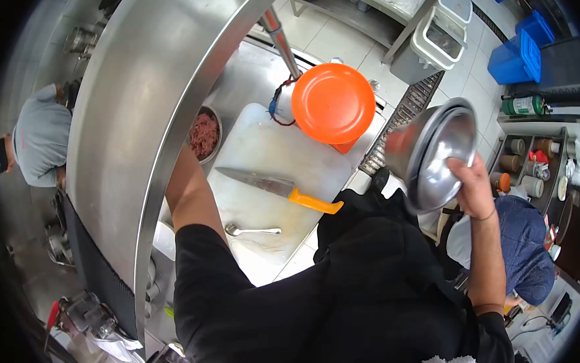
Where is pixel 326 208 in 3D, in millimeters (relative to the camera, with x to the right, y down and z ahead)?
(96, 70, 527)

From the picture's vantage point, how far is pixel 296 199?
20.78 inches

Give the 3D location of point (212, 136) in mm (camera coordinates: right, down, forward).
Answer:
(-222, -126, 539)

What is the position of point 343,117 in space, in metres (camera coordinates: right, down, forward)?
(0.097, -0.116, 0.350)

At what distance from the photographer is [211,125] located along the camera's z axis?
1.736ft

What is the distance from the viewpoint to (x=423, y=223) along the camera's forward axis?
1.266 m

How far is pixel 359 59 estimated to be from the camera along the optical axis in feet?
3.968

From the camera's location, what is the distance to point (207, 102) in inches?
22.13

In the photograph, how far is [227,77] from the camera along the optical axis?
0.550m

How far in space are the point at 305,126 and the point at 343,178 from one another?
8.31 inches

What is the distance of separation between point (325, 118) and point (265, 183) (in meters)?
0.268

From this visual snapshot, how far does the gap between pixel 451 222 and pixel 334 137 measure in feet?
3.059

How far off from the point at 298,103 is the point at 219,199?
1.246ft

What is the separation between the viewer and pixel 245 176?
1.839 feet

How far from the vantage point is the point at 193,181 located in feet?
1.198

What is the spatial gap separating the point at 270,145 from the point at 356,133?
239 millimetres

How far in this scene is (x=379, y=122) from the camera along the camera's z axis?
0.510 meters
